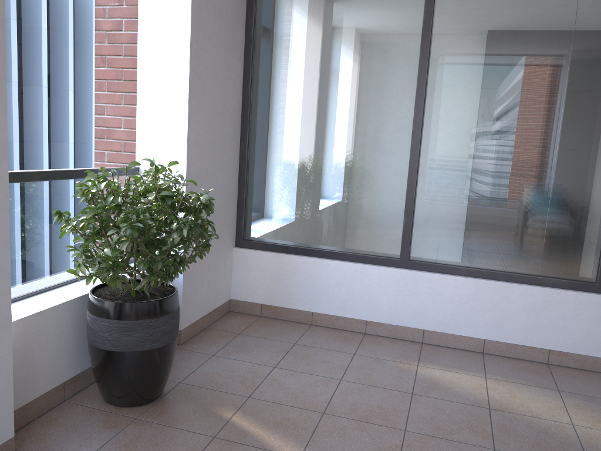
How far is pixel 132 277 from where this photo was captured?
2.51 m

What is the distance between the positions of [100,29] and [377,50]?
1.77 meters

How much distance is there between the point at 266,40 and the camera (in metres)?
3.71

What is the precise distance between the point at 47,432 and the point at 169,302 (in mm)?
747

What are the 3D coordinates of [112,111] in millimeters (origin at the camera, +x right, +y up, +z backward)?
(-1161, 703, -3224)

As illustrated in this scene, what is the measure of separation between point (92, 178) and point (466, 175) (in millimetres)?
2325

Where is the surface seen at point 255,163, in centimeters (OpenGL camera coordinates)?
(-33, 46, -386)

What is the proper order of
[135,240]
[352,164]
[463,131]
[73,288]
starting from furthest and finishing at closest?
[352,164] > [463,131] > [73,288] > [135,240]

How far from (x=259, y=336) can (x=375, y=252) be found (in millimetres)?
1000

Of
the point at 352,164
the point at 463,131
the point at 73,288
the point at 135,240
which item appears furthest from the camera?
the point at 352,164

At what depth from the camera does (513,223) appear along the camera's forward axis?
3.40 metres

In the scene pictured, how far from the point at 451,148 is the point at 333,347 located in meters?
1.53

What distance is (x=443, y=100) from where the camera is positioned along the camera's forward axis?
3423 mm

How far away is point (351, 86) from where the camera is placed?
11.8ft

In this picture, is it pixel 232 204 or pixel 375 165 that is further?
pixel 232 204

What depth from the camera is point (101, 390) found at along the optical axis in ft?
8.23

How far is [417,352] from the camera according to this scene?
344 cm

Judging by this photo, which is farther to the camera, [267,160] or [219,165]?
[267,160]

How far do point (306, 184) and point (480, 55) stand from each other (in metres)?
1.43

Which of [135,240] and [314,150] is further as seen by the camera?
[314,150]

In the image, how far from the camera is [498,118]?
334cm

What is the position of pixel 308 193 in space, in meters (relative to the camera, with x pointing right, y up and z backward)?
(0.06, 0.23, -3.77)

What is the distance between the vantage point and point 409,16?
341cm
